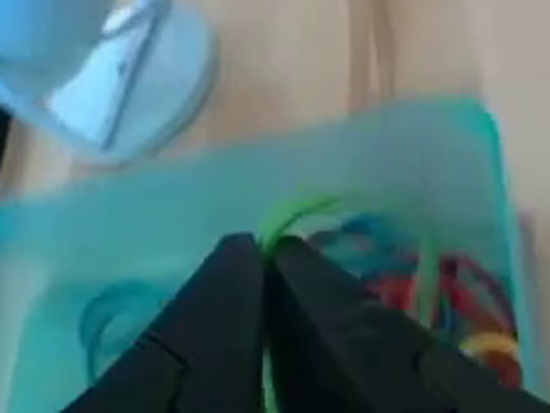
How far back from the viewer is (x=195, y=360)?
0.231 ft

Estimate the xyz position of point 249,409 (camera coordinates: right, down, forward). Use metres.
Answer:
(-0.002, 0.016, 0.064)

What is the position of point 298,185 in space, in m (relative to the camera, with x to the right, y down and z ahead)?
(0.008, -0.008, 0.311)

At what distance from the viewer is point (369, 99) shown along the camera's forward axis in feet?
1.179

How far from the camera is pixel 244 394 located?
0.065 m

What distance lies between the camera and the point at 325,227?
329 millimetres

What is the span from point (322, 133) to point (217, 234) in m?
0.084

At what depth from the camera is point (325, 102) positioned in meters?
0.370

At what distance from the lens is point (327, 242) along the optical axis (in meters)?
0.322

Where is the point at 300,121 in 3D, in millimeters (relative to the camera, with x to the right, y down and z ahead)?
(11, -40, 370)

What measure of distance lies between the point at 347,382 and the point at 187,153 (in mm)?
327

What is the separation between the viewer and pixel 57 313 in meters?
0.379

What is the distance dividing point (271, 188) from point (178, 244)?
6.1 cm

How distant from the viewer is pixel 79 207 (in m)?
0.333

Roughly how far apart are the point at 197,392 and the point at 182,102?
34.1 cm

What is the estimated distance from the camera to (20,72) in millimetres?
345

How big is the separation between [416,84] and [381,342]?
28.8cm
